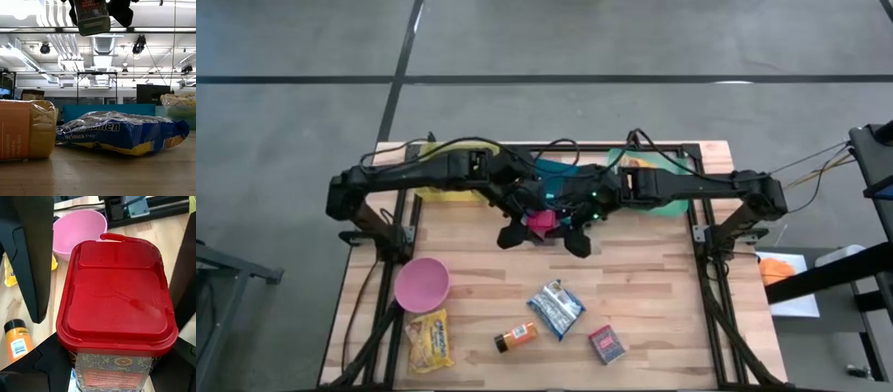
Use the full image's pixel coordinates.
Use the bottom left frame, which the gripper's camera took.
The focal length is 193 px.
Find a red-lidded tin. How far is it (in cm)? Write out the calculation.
Position in the image: (117, 314)
Edge pixels: (56, 329), (172, 303)
Size in the image = √((172 - 56)² + (329 - 303)²) = 119 px
Actual size ≈ 4.7 cm
Depth = focal length · actual size / size in the image = 193 · 4.7 / 119 = 7.6 cm
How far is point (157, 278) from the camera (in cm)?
8.5
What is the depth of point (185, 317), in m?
0.09
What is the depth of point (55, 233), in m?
0.48
